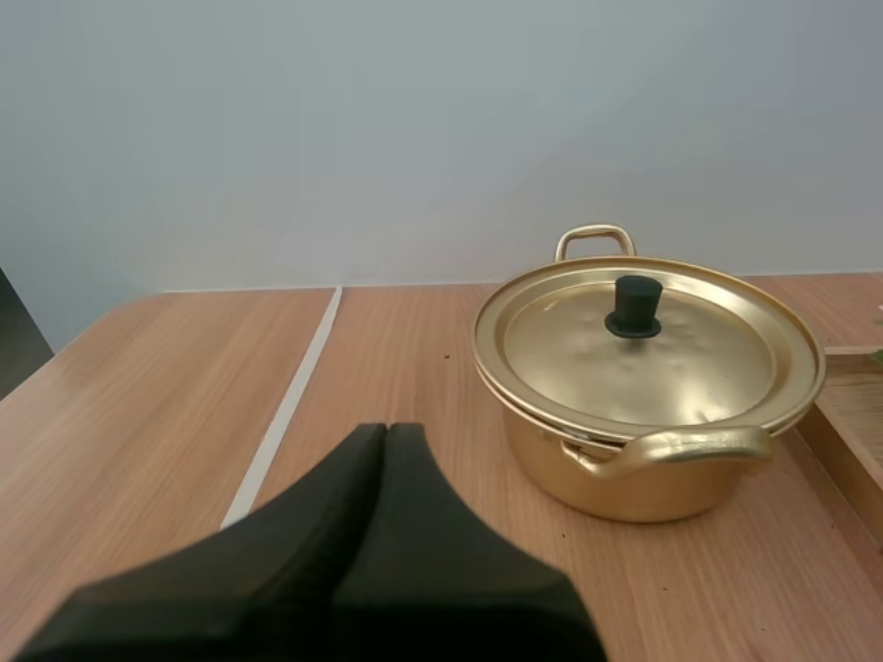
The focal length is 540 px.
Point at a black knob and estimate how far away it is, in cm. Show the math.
Pixel: (633, 304)
Opposite edges: (631, 338), (635, 275)
Size in pixels = √((635 - 631)² + (338 - 275)²) = 63 px
Actual size ≈ 3.2 cm
Distance from the camera = focal length × actual size / size in pixels = 540 × 3.2 / 63 = 27.4 cm
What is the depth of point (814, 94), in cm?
39.8
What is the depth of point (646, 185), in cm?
44.5
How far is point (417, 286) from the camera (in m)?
0.507
